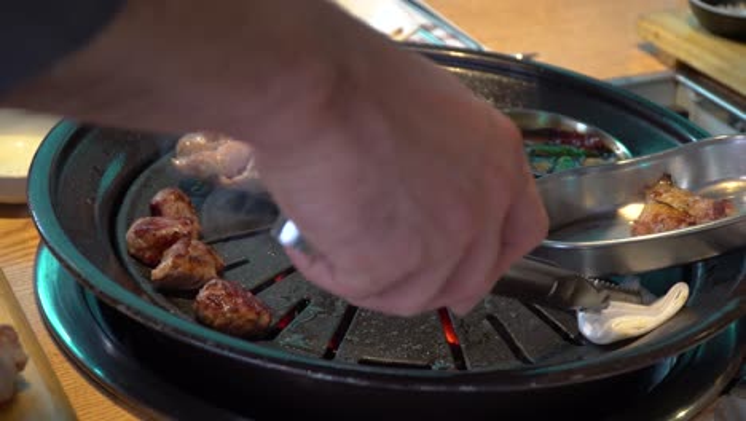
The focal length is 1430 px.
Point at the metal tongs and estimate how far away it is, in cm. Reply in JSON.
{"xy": [520, 279], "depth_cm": 65.2}
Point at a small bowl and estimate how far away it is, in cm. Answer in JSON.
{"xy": [561, 142], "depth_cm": 89.3}
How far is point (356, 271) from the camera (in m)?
0.517
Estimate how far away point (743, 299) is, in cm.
67.2
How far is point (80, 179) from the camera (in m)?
0.773
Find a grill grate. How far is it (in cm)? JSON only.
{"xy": [343, 319], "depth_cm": 71.8}
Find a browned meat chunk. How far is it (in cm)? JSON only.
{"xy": [676, 209], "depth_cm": 77.4}
